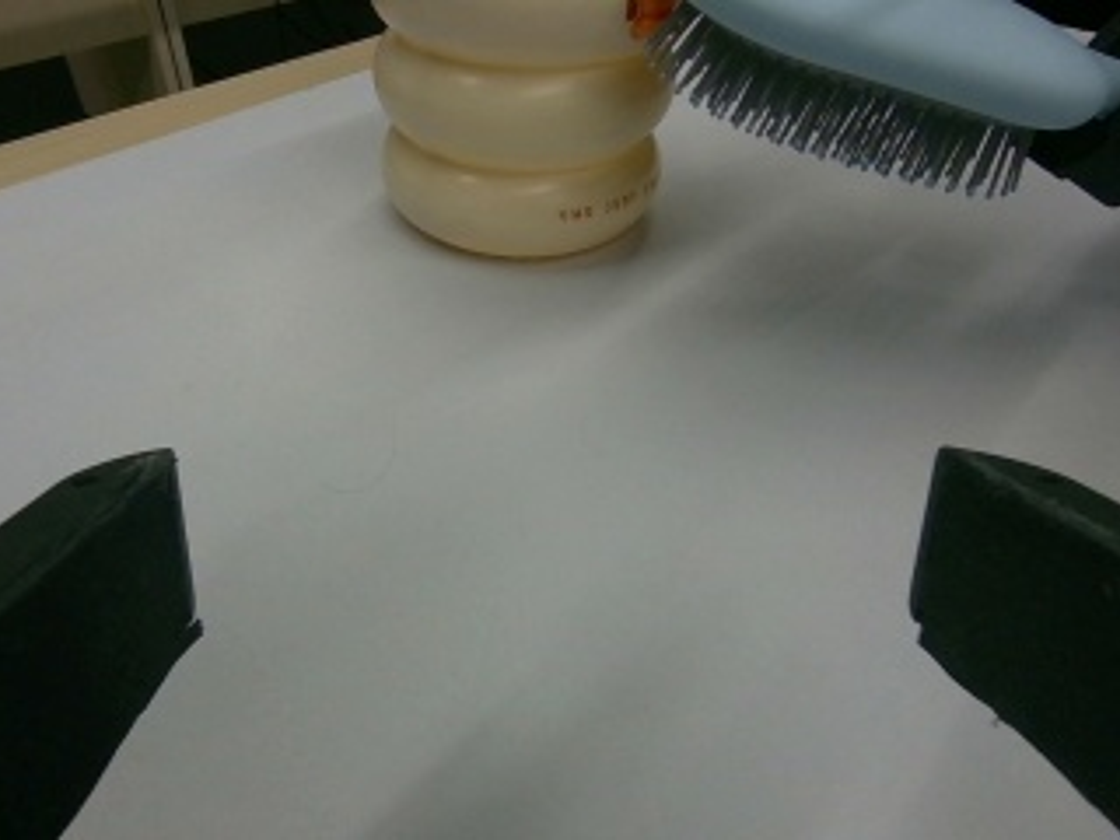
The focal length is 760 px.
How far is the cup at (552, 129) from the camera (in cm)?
25.1
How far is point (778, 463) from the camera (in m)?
0.205
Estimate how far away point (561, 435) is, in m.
0.213
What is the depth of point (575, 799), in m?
0.144
